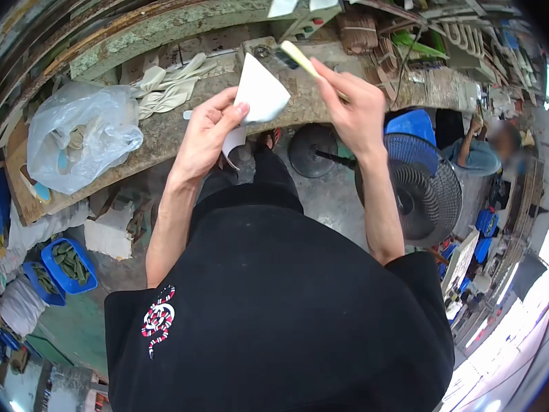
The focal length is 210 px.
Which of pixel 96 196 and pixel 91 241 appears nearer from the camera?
pixel 91 241

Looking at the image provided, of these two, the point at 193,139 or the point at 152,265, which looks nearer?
the point at 193,139

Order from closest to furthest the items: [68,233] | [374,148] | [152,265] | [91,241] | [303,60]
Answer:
1. [303,60]
2. [374,148]
3. [152,265]
4. [91,241]
5. [68,233]

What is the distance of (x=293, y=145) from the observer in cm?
144.3

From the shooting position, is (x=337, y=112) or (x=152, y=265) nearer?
(x=337, y=112)

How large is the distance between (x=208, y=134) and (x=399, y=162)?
55.9 cm

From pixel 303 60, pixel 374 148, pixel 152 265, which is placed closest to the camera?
pixel 303 60

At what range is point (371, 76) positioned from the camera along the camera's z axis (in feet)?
2.244

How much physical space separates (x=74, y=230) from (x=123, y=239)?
870 mm

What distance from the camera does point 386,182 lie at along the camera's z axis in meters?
0.297

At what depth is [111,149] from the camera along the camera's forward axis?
460 mm

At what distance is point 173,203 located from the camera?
0.916ft

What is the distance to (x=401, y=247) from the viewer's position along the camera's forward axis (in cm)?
36.6

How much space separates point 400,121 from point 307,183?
33.55 inches

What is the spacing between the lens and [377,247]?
0.381 meters

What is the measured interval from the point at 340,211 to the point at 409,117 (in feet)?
3.247

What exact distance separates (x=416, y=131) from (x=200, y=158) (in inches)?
62.29

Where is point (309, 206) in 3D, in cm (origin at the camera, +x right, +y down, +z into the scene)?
(27.6, 0.6, 164.6)

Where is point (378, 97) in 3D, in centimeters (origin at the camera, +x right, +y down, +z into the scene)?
(13.8, -14.1, 22.6)

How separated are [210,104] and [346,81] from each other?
176mm

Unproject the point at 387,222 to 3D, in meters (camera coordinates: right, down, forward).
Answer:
(0.199, 0.028, 0.334)

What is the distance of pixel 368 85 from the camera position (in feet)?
0.734

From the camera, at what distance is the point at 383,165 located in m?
0.282
